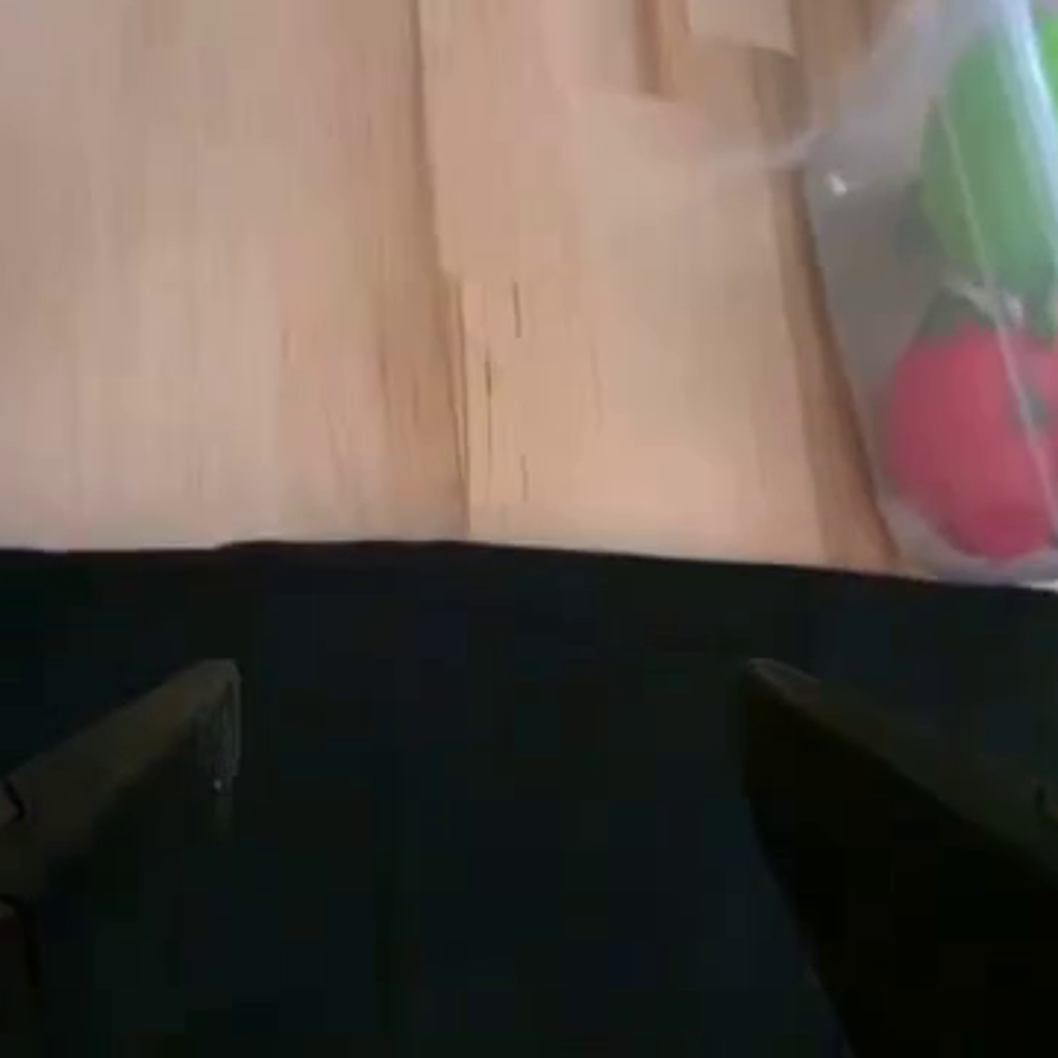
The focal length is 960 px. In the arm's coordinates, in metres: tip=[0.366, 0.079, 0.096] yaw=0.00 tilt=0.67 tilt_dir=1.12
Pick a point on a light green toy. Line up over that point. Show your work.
Light green toy: at (985, 189)
Going straight down, the gripper lands at: (308, 728)
Gap right in the picture ≈ 0.145 m
Gap up in the picture ≈ 0.125 m
Picture right, in the arm's axes = (cos(yaw), sin(yaw)) = (cos(0.00), sin(0.00)) = (1.000, 0.000)
Picture up, in the arm's axes = (-sin(yaw), cos(yaw)) = (0.000, 1.000)
Move = gap right × picture right + gap up × picture up = 0.145 × (1.000, 0.000) + 0.125 × (0.000, 1.000) = (0.145, 0.125) m
New position = tip + move = (0.366, 0.079) + (0.145, 0.125) = (0.511, 0.204) m
Distance to move = √(0.145² + 0.125²) = 0.191 m
Already lined up (within 0.02 m)? 0.191 ≥ 0.02, so no
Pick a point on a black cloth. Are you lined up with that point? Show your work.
Black cloth: at (483, 886)
Going straight down, the gripper lands at: (308, 728)
Gap right in the picture ≈ 0.040 m
Gap up in the picture ≈ -0.032 m
Picture right, in the arm's axes = (cos(yaw), sin(yaw)) = (cos(0.00), sin(0.00)) = (1.000, 0.000)
Picture up, in the arm's axes = (-sin(yaw), cos(yaw)) = (0.000, 1.000)
Move = gap right × picture right + gap up × picture up = 0.040 × (1.000, 0.000) + (-0.032) × (0.000, 1.000) = (0.040, -0.032) m
New position = tip + move = (0.366, 0.079) + (0.040, -0.032) = (0.406, 0.047) m
Distance to move = √(0.040² + (-0.032)²) = 0.051 m
Lined up (within 0.02 m)? 0.051 ≥ 0.02, so no
